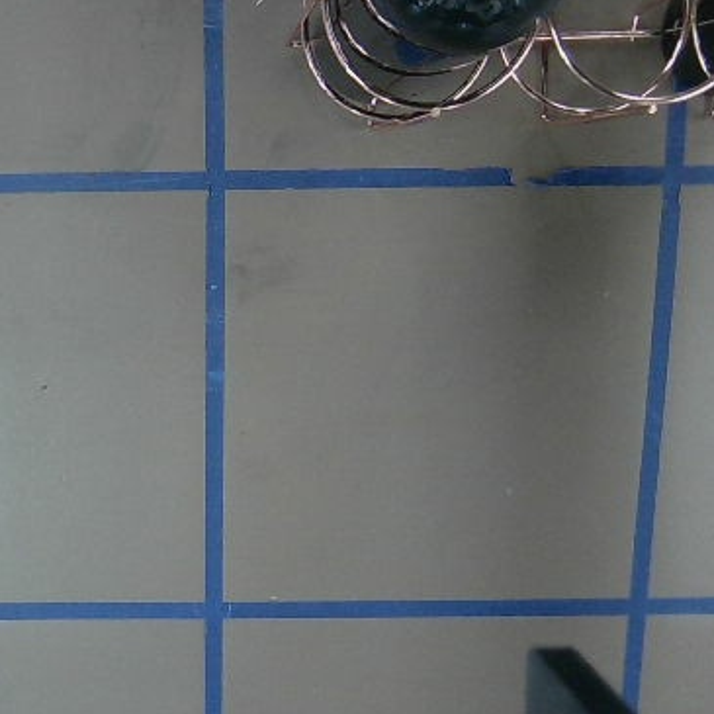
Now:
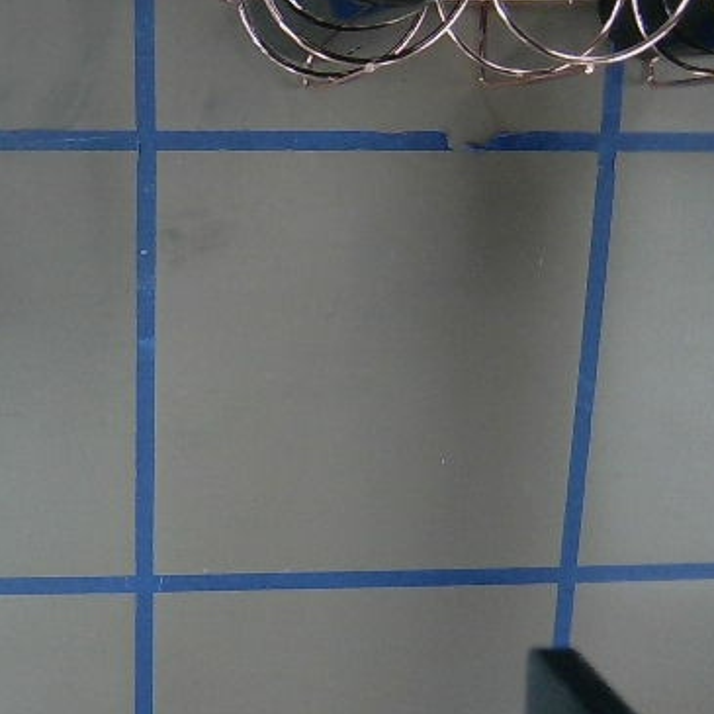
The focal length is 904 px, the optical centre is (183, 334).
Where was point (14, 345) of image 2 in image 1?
[89, 377]
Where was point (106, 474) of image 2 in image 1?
[177, 502]
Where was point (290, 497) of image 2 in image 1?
[357, 527]
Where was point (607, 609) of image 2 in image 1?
[679, 641]
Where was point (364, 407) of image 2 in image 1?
[430, 438]
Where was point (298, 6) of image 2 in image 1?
[365, 53]
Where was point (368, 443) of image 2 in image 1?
[434, 473]
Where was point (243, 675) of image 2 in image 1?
[311, 703]
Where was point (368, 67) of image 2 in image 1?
[433, 111]
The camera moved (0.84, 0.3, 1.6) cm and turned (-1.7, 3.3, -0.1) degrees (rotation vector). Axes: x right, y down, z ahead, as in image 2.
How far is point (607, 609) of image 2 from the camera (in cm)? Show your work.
Same point in image 1: (679, 641)
Lens distortion: small
Corrected for the turn = (679, 641) rotated by (1.7, -3.3, 0.1) degrees = (609, 604)
Disparity in y = 604 - 609 = -5 px, too small to triangulate
Depth by eye ~ 51.7 cm
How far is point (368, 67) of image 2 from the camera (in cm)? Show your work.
Same point in image 1: (433, 111)
Lens distortion: small
Corrected for the turn = (433, 111) rotated by (1.7, -3.3, 0.1) degrees = (380, 86)
Disparity in y = 86 - 67 = 19 px
Pixels from centre = 86 - 334 = -248 px
Depth = (focal length * move down - pixels from centre * move ahead) / disparity = (904 * 0.3 - (-248) * 1.6) / 19 = (271.2 - (-396.8)) / 19 = 668 / 19 = 35.2 cm
